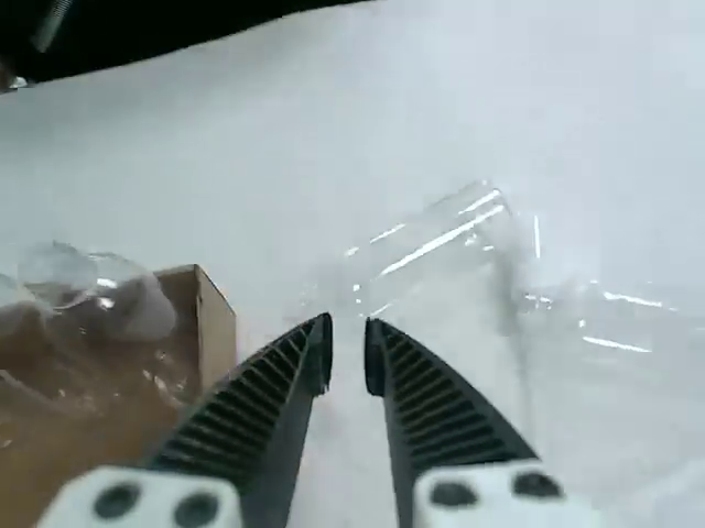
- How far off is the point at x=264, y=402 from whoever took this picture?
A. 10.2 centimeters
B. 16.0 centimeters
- A
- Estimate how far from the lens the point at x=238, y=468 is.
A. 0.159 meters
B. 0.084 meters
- B
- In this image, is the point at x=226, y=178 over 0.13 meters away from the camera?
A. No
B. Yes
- B
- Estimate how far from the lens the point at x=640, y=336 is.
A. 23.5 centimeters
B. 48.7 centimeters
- A
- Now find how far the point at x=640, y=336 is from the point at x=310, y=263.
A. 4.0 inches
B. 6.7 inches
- B
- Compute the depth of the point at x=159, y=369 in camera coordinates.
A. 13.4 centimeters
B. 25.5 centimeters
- B
